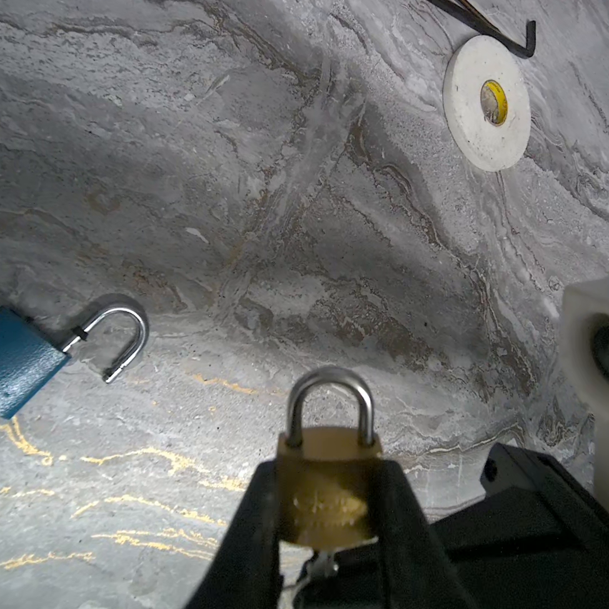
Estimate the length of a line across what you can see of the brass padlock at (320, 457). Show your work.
True size ≈ 2.3 cm
Endpoints: (276, 455), (377, 461)
Size in the image = √((377 - 276)² + (461 - 455)²) = 101 px
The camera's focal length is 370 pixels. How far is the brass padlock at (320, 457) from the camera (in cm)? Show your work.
Depth = focal length × true size / size in the image = 370 × 2.3 / 101 = 8.4 cm
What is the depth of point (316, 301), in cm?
26.7
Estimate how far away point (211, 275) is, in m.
0.231
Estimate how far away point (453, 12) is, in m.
0.346
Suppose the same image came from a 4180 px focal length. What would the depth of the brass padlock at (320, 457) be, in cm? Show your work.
Depth = focal length × true size / size in the image = 4180 × 2.3 / 101 = 95.2 cm
